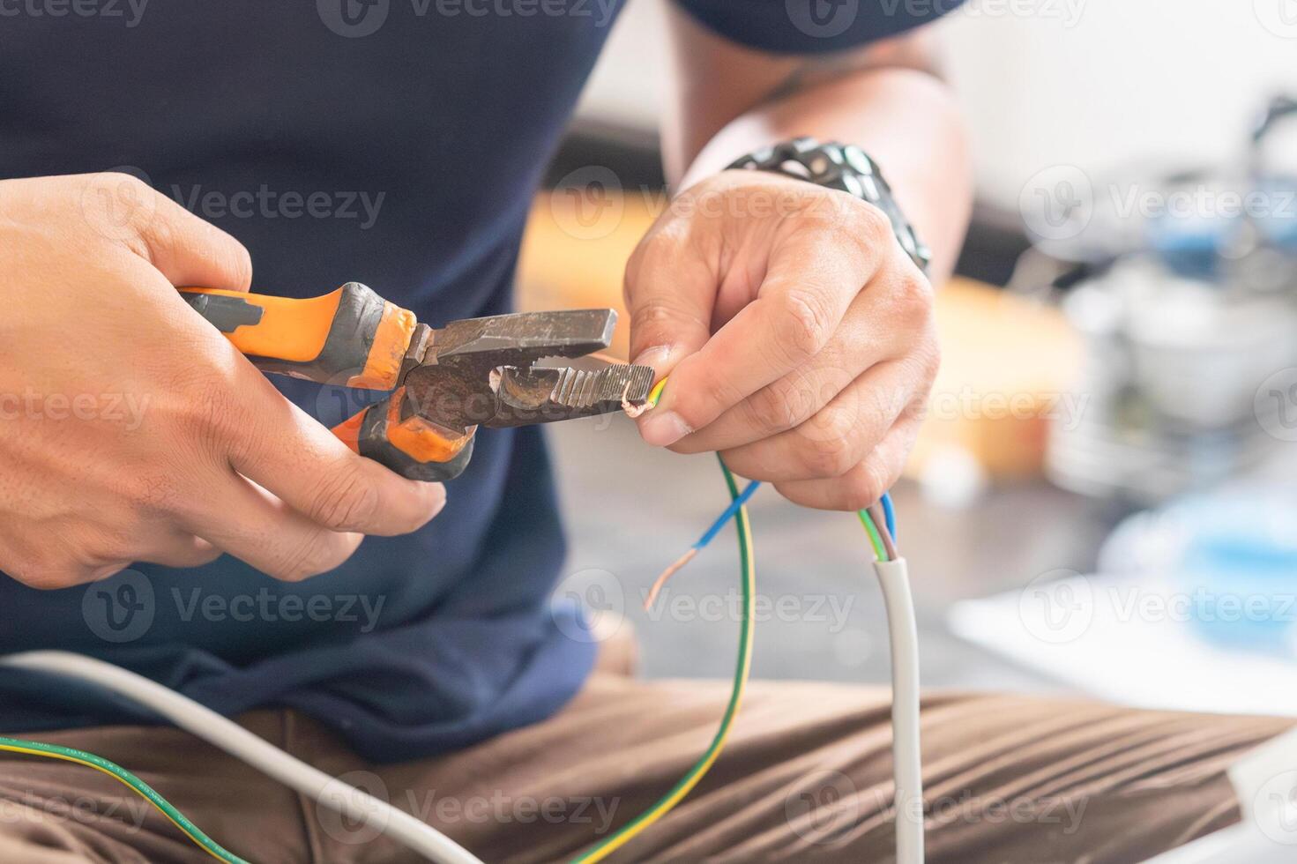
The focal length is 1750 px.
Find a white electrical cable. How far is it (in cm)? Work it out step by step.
Pixel: (903, 709)
Edges: (898, 558), (913, 861)
Size in the image = √((913 − 898)² + (861 − 558)²) = 303 px
True size ≈ 8.8 cm
Distance = focal length × true size ÷ size in the image = 1750 × 8.8 ÷ 303 = 50.8 cm
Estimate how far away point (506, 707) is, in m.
0.574
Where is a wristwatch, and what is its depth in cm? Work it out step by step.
Pixel: (842, 179)
Edges: (764, 148), (930, 252)
Size in the image = √((930 − 764)² + (252 − 148)²) = 196 px
True size ≈ 6.1 cm
Distance = focal length × true size ÷ size in the image = 1750 × 6.1 ÷ 196 = 54.5 cm
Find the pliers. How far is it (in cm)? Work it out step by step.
Pixel: (429, 368)
Edges: (184, 297), (647, 398)
Size in the image = √((647 − 184)² + (398 − 297)²) = 474 px
True size ≈ 12.5 cm
Distance = focal length × true size ÷ size in the image = 1750 × 12.5 ÷ 474 = 46.1 cm
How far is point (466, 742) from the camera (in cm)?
56.9
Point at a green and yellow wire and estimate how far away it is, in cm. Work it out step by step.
Pixel: (729, 710)
Edges: (608, 853), (733, 476)
Size in the image = √((733 − 608)² + (853 − 476)²) = 397 px
True size ≈ 12.1 cm
Distance = focal length × true size ÷ size in the image = 1750 × 12.1 ÷ 397 = 53.3 cm
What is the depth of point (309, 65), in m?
0.533
